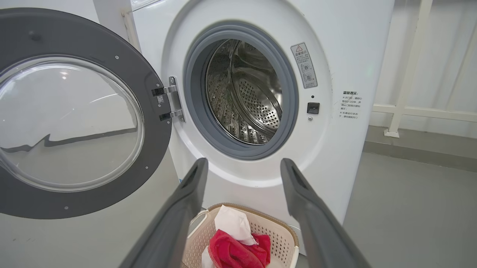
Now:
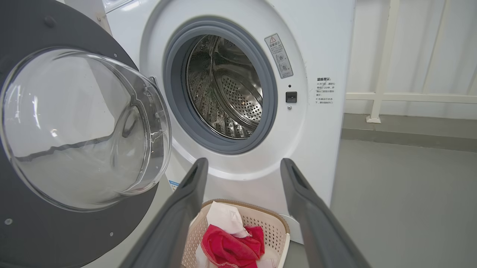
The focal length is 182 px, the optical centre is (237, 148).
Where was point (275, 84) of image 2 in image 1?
[297, 93]
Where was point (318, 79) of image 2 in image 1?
[344, 92]
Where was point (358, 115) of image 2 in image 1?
[375, 128]
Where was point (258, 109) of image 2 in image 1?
[274, 115]
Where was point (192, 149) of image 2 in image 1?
[204, 150]
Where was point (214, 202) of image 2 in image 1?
[223, 206]
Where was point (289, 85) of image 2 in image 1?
[312, 96]
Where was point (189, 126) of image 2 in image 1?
[204, 128]
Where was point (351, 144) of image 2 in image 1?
[369, 158]
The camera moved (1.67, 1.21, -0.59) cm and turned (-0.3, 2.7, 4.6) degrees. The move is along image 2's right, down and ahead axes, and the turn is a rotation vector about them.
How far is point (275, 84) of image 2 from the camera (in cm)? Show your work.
Same point in image 1: (297, 93)
Lens distortion: small
With the camera's turn undone = (297, 93) rotated by (0.3, -2.7, -4.6) degrees = (283, 88)
Disparity in x = 283 - 275 = 8 px, too small to triangulate
Depth by eye ~ 39.7 cm
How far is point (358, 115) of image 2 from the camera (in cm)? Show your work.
Same point in image 1: (375, 128)
Lens distortion: small
With the camera's turn undone = (375, 128) rotated by (0.3, -2.7, -4.6) degrees = (360, 117)
Disparity in x = 360 - 358 = 2 px, too small to triangulate
Depth by eye ~ 124.6 cm
